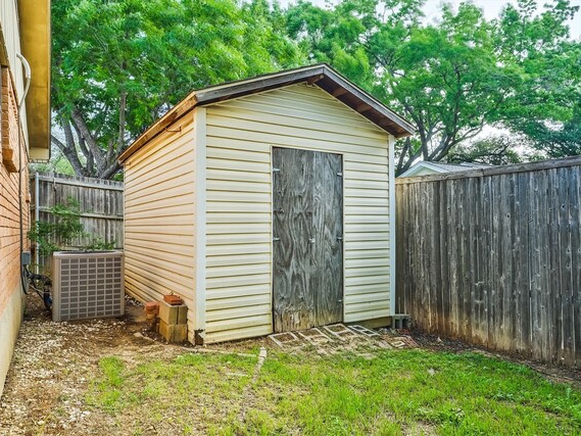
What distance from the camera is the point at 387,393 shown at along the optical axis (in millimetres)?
3101

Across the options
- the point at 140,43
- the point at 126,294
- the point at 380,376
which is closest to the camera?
the point at 380,376

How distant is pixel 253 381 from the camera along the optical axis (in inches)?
130

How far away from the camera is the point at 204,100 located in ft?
13.8

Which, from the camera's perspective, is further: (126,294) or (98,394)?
(126,294)

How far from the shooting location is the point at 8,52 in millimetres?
3242

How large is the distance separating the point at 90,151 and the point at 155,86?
5124 millimetres

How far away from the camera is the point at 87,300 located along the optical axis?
17.3 ft

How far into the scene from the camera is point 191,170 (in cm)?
448

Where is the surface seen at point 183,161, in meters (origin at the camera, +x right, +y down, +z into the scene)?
(-1.29, -0.67, 4.75)

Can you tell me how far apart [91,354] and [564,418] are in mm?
4023

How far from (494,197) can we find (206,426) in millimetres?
3727

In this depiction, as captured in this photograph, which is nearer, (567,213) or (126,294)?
(567,213)

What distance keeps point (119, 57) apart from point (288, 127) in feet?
25.8

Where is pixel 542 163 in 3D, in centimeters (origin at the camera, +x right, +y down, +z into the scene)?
(256, -55, 396)

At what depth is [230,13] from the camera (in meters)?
10.6

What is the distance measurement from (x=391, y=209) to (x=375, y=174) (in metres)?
0.56

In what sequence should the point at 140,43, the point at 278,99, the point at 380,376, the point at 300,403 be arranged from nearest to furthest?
the point at 300,403, the point at 380,376, the point at 278,99, the point at 140,43

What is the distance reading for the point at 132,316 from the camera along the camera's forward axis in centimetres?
559

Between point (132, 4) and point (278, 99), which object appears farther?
point (132, 4)

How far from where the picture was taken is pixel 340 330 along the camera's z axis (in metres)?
4.97

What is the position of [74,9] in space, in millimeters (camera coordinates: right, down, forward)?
(-5146, -4954, 9450)

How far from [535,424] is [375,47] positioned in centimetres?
1626
